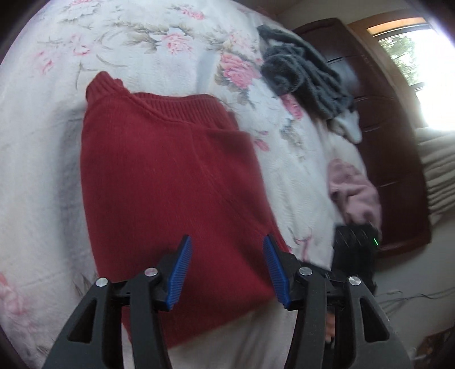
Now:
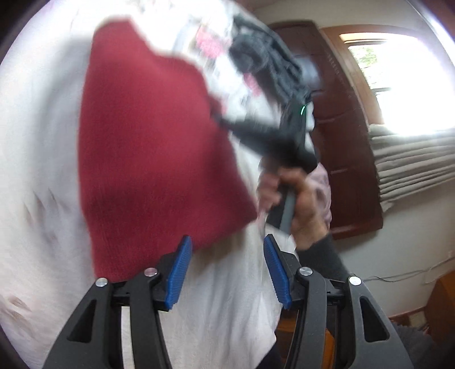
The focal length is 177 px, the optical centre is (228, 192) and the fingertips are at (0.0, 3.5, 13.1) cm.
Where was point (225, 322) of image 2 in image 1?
[255, 361]
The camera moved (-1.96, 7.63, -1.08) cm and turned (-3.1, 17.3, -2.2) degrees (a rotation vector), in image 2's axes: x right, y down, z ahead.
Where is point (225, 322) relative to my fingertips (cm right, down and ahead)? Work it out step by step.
In image 1: (255, 361)
Lens distortion: too large to triangulate
Depth by eye ~ 23.6 cm
Right of the camera ~ -0.4 cm
Down from the camera ~ 21.8 cm
From the fingertips = (right, down, depth) - fingertips = (-0.4, 21.8, 23.6) - (0.0, 3.5, 13.1) = (-0.4, 18.3, 10.5) cm
If I closed now, would that point be between the fingertips? no
